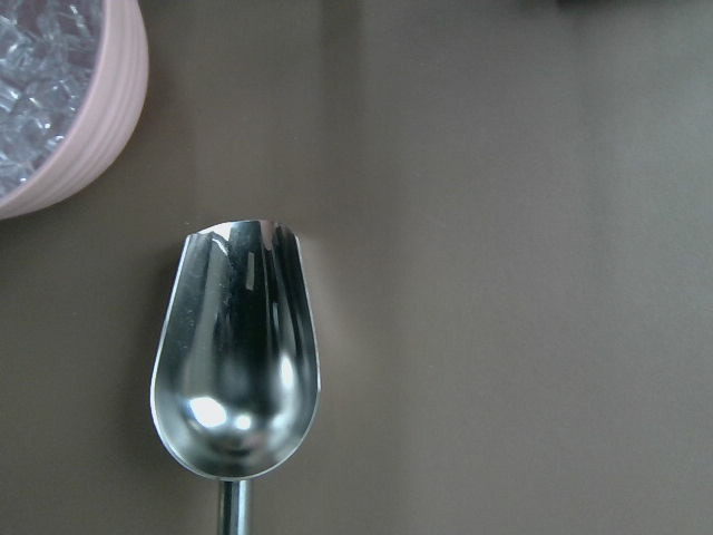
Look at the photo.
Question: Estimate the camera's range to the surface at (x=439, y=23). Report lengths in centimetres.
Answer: 31 cm.

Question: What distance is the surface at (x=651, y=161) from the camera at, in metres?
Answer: 0.29 m.

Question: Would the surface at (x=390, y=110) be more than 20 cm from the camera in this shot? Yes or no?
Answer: Yes.

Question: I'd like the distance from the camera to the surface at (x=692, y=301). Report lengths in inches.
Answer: 11 in.

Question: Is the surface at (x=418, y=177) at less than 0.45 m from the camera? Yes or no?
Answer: Yes.

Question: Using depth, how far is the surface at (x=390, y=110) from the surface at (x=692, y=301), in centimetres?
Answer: 21 cm.

